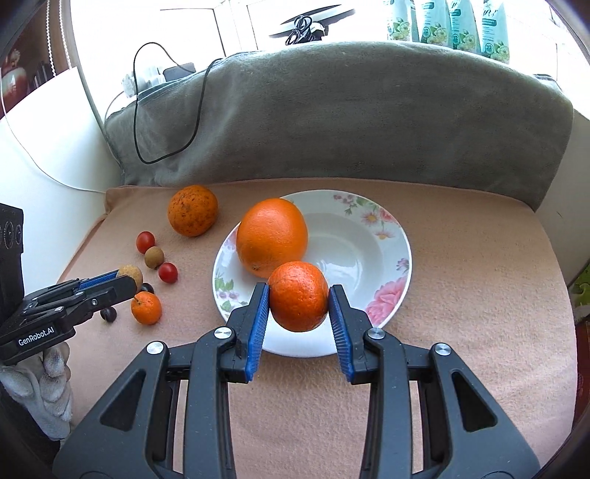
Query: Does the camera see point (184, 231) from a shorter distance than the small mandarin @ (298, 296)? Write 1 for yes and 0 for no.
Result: 0
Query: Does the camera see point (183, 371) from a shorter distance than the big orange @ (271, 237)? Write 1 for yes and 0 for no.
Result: 1
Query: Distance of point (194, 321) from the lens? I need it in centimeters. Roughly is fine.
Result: 20 cm.
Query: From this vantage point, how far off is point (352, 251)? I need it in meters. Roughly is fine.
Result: 0.22 m.
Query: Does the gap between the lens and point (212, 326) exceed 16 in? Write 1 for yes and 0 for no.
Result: 0
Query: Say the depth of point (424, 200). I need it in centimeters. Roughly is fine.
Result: 24 cm.
